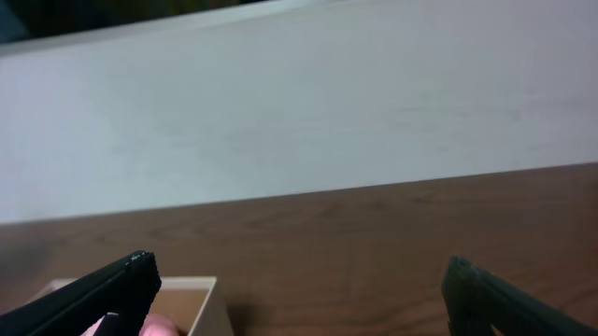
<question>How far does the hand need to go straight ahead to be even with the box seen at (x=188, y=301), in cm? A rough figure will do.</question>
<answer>14 cm</answer>
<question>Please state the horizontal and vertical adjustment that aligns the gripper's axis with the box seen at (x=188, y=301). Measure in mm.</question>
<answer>Left: 106 mm, down: 170 mm</answer>
